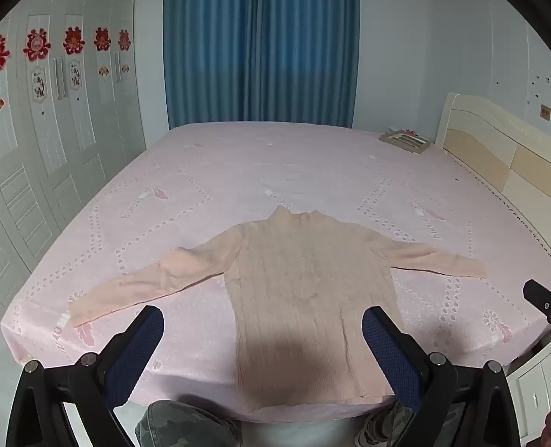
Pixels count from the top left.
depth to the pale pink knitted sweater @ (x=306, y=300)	44cm
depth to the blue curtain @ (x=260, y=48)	174cm
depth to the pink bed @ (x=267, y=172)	93cm
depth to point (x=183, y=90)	200cm
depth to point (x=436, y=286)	48cm
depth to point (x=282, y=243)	57cm
